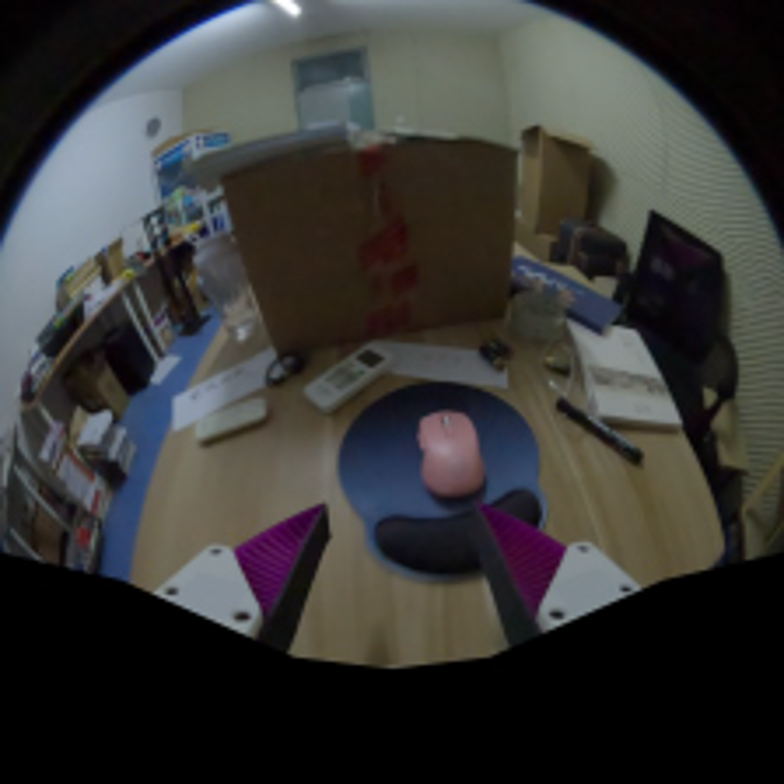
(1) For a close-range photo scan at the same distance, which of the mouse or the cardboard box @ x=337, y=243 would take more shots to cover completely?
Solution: The cardboard box
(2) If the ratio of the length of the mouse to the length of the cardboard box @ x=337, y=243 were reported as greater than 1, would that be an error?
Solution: Yes
